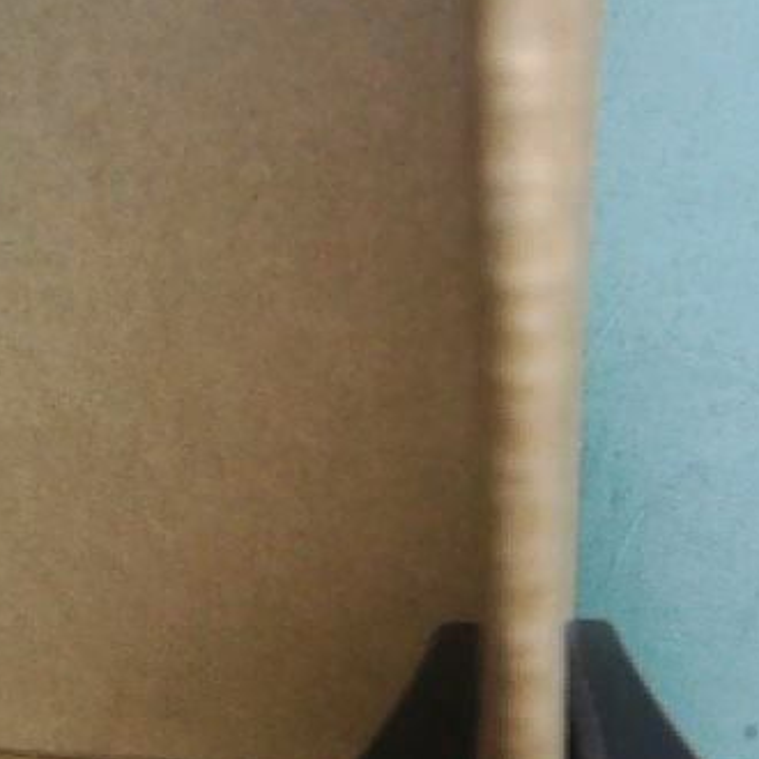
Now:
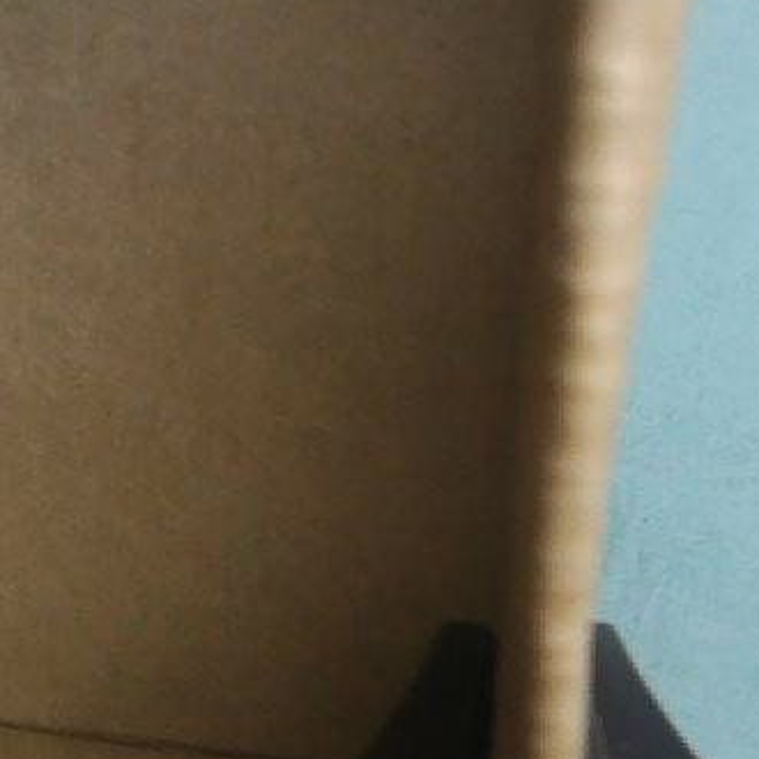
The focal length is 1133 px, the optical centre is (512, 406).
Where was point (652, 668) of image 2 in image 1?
[629, 613]
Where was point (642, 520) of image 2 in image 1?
[616, 455]
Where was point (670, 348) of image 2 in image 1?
[643, 265]
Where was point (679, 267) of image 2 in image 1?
[652, 175]
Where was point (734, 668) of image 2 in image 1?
[722, 609]
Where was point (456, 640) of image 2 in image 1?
on the gripper
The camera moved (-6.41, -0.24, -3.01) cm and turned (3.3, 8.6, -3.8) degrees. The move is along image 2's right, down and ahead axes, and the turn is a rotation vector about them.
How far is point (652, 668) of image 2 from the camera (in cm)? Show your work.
Same point in image 1: (629, 613)
Lens distortion: small
With the camera's turn undone = (629, 613) rotated by (-3.3, -8.6, 3.8) degrees = (443, 682)
Parallax in x = 443 - 652 = -209 px
Pixels from centre = 443 - 512 = -69 px
Depth = (focal length * move right - pixels from centre * move ahead) / parallax = (1133 * (-6.41) - (-69) * (-3.01)) / (-209) = (-7262.53 - 207.69) / (-209) = -7470.22 / (-209) = 35.7 cm
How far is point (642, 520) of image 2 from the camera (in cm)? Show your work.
Same point in image 1: (616, 455)
Lens distortion: small
With the camera's turn undone = (616, 455) rotated by (-3.3, -8.6, 3.8) degrees = (440, 522)
Parallax in x = 440 - 642 = -202 px
Pixels from centre = 440 - 512 = -72 px
Depth = (focal length * move right - pixels from centre * move ahead) / parallax = (1133 * (-6.41) - (-72) * (-3.01)) / (-202) = (-7262.53 - 216.72) / (-202) = -7479.25 / (-202) = 37.0 cm
